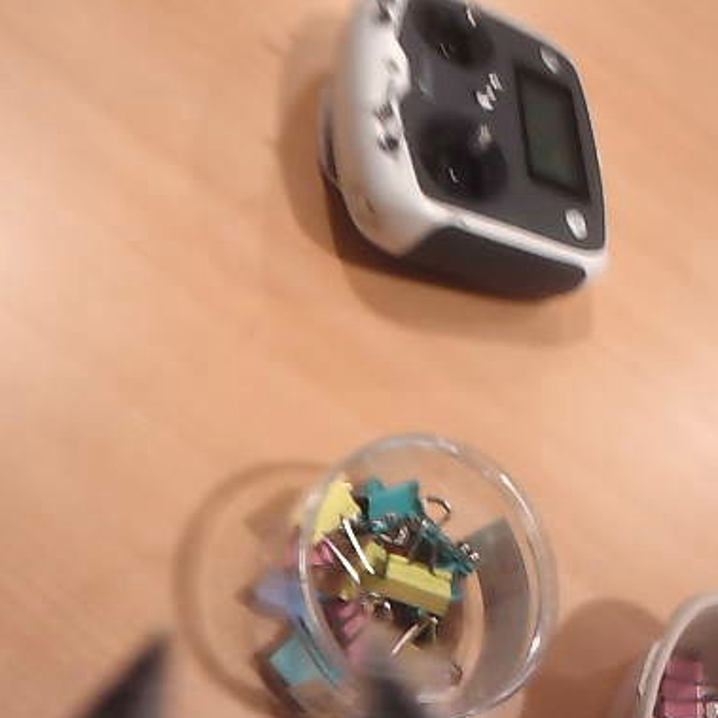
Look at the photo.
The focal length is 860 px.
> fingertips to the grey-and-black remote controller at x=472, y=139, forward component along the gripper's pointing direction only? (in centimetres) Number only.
36.1
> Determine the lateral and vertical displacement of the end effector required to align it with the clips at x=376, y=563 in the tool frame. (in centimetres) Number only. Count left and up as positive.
-2.0, -17.1
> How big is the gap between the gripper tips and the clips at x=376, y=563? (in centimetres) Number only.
25.4
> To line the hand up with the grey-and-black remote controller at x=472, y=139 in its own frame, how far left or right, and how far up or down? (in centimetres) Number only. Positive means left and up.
-7.0, -5.2
